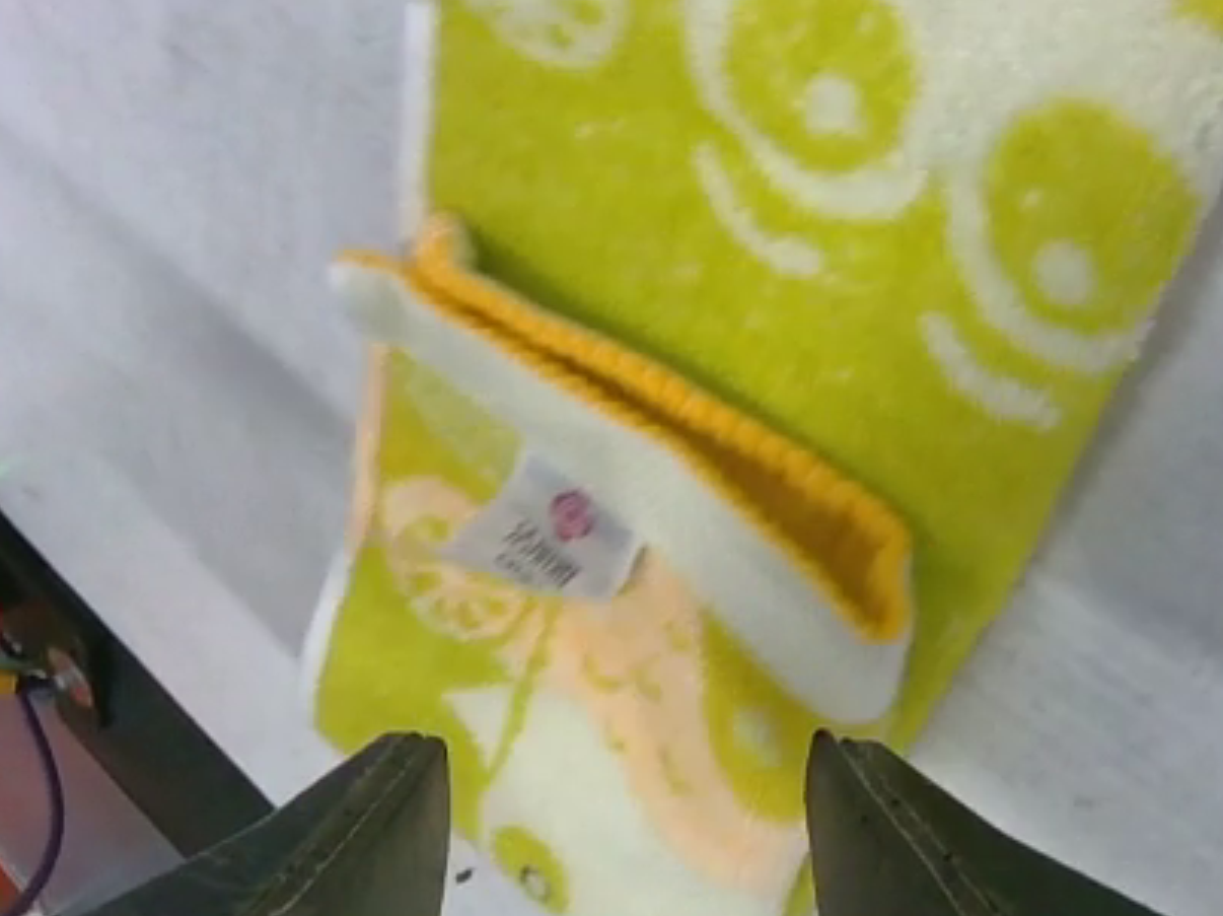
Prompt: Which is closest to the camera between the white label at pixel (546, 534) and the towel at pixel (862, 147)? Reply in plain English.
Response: Pretty sure it's the towel.

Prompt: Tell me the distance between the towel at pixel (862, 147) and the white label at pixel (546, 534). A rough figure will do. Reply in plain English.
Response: Around 8 centimetres.

